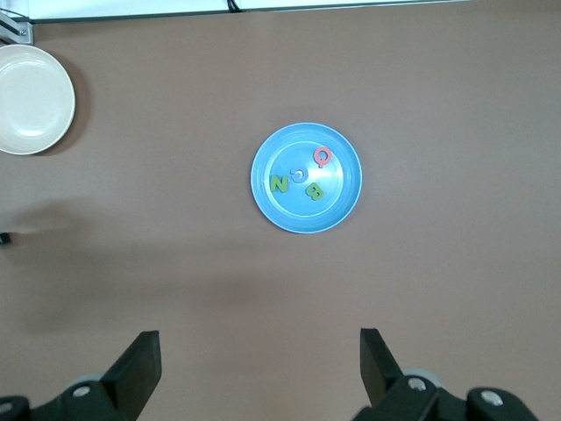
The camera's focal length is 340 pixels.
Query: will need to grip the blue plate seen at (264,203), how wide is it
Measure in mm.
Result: 200 millimetres
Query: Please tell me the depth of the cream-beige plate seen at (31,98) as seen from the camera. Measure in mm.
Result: 634 millimetres
